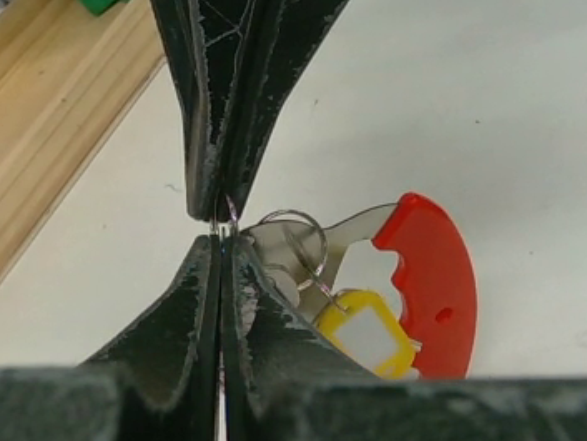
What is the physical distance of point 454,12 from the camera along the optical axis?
407 mm

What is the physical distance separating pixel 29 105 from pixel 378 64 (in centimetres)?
35.5

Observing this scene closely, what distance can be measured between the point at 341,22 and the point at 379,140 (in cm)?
12.1

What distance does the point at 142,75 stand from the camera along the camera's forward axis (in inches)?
20.27

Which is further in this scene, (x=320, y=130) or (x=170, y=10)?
(x=320, y=130)

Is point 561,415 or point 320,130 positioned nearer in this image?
point 561,415

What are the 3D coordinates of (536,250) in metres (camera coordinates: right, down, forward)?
(0.107, 0.013, 0.299)

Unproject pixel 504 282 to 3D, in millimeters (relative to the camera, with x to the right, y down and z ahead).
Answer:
(92, 26, 297)

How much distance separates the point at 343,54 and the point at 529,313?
220 mm

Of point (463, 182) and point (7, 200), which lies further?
point (7, 200)

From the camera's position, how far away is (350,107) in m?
0.402

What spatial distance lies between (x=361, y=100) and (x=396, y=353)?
215mm

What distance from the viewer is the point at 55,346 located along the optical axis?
40.2 centimetres

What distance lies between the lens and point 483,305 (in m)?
0.296

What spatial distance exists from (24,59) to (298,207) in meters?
0.422

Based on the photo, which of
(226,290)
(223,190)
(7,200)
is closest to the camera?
(226,290)

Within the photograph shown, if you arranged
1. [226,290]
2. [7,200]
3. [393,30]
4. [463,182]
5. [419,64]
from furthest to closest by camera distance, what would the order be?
[7,200] → [393,30] → [419,64] → [463,182] → [226,290]

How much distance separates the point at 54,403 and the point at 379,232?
173mm

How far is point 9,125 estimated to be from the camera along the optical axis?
58.8 cm

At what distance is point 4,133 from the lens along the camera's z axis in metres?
0.583

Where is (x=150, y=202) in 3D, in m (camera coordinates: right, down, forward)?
(-0.098, -0.013, 0.440)

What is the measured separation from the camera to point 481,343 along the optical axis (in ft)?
0.941

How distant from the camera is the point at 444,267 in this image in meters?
0.224
